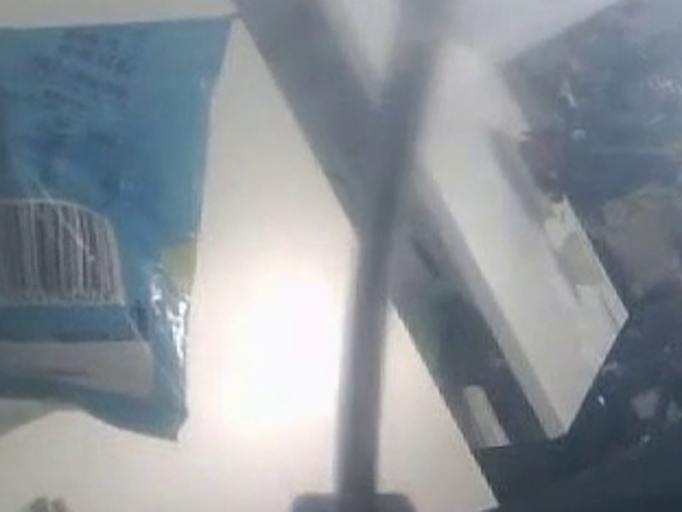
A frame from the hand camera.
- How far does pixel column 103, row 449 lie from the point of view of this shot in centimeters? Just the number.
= 46.0
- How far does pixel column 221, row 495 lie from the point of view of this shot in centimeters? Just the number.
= 52.5
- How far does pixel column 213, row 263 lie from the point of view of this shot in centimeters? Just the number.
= 66.3
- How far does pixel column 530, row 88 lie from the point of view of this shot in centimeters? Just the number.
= 277.7
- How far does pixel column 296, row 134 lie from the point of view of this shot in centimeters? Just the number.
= 97.0
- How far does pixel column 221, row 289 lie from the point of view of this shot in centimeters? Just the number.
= 65.4
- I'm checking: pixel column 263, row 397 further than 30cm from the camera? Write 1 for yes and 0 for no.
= 1
